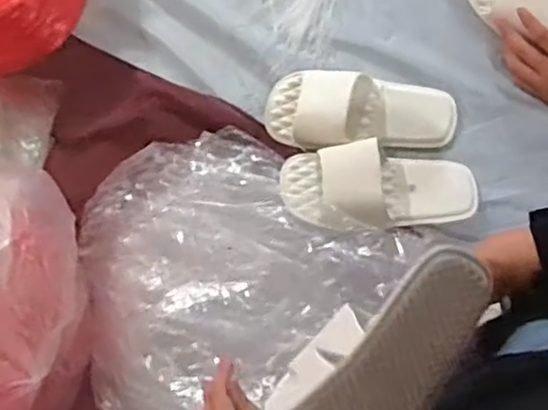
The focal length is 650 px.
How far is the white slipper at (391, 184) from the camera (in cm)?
77.6
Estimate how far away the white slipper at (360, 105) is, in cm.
80.5
